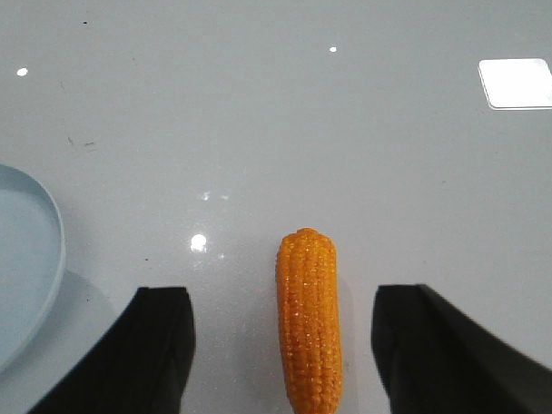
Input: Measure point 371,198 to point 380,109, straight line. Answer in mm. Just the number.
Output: 115
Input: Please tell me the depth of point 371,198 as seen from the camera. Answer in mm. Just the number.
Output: 404
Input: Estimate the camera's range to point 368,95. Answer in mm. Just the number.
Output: 479
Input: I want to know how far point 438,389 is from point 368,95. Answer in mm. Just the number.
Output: 432
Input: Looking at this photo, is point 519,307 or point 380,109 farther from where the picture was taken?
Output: point 380,109
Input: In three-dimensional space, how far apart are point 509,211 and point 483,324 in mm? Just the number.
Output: 108
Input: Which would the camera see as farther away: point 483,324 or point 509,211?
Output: point 509,211
